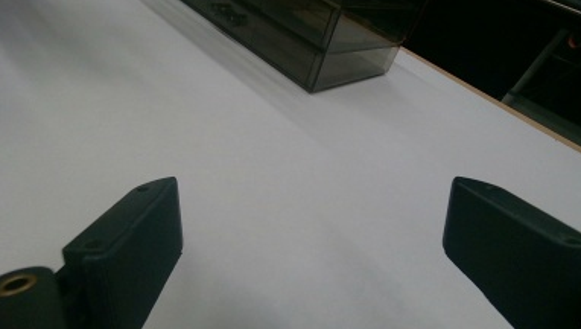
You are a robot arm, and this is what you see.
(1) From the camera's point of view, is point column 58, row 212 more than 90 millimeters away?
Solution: Yep.
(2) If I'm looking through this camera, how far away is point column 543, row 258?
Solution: 68 millimeters.
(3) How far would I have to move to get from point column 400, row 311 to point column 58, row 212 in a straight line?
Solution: 150 millimeters.
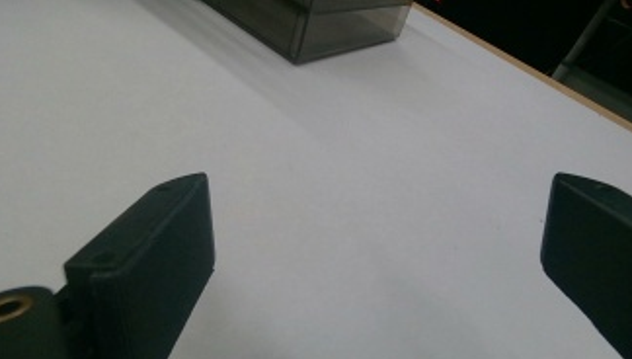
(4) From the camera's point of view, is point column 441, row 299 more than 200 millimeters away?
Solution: Nope.
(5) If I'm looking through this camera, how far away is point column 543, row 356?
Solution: 156 millimeters.
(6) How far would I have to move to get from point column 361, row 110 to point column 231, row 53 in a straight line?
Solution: 90 millimeters.
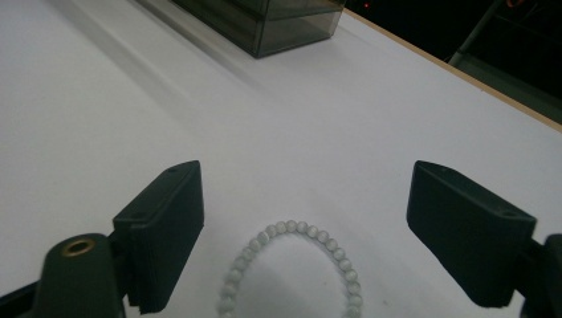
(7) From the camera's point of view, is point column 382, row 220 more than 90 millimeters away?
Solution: Yep.
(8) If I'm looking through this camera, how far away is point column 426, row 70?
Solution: 358 millimeters.
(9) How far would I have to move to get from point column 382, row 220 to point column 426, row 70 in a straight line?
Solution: 269 millimeters.
